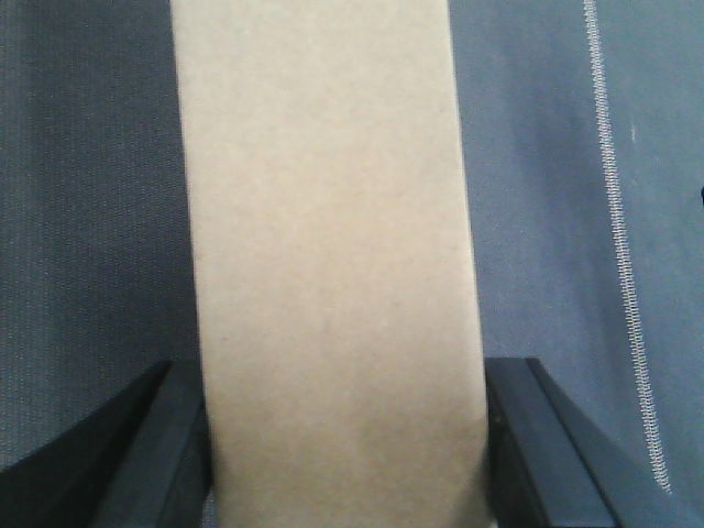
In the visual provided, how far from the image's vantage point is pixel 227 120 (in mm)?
84

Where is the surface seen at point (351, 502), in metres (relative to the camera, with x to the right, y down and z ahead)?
(0.001, 0.038, 0.080)

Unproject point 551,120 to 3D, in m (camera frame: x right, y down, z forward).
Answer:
(0.209, -0.120, 0.548)

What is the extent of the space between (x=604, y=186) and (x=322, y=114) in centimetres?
58.3

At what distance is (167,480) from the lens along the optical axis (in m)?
0.066

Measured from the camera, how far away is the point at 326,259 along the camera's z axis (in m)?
0.082

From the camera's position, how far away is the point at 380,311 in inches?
3.21

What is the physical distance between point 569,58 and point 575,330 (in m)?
0.290

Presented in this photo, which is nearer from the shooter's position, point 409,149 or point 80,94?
point 409,149

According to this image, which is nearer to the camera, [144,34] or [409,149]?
[409,149]

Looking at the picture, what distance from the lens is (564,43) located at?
58.9 centimetres

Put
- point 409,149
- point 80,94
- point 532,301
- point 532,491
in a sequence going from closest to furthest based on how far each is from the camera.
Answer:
point 532,491
point 409,149
point 80,94
point 532,301

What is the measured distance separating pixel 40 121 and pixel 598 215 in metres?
0.518

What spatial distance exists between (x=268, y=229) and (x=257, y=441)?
3.2cm

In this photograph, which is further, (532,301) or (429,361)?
(532,301)

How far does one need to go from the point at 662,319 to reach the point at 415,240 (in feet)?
2.103

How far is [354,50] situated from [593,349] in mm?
522

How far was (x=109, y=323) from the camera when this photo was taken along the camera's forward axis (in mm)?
271

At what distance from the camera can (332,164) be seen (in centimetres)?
8.3

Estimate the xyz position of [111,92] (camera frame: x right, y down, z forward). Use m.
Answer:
(-0.123, -0.078, 0.291)

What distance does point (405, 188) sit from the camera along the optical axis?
83 millimetres

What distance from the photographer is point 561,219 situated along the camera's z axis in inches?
20.96

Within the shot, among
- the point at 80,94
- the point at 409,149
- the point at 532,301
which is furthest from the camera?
the point at 532,301
